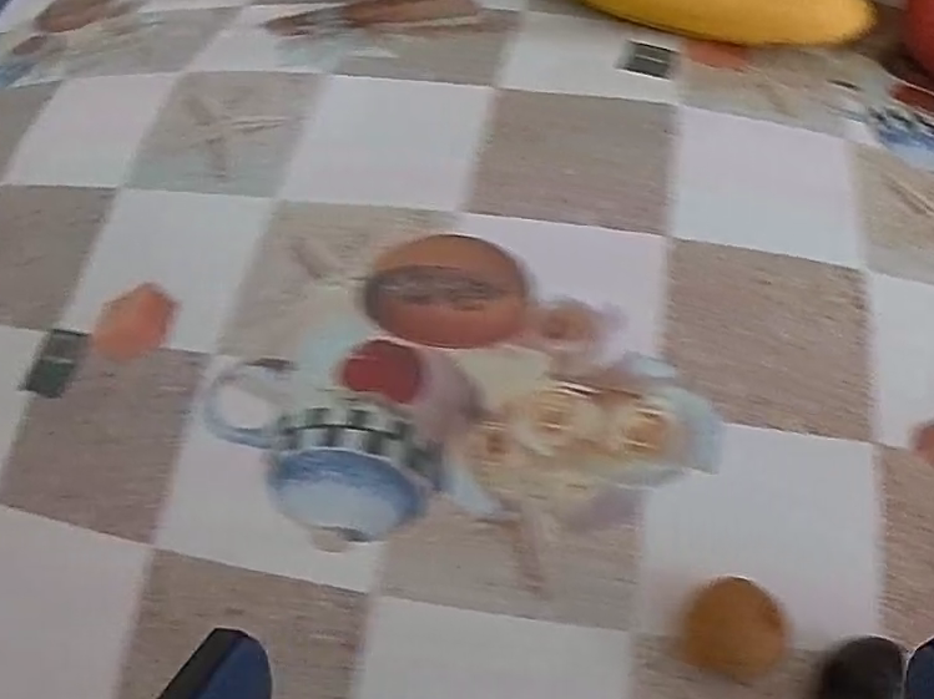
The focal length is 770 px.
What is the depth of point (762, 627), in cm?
17.1
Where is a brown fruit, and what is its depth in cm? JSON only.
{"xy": [733, 628], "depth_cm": 17.1}
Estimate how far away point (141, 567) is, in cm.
18.8
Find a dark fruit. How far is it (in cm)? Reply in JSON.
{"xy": [858, 688], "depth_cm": 16.6}
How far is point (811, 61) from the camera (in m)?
0.296
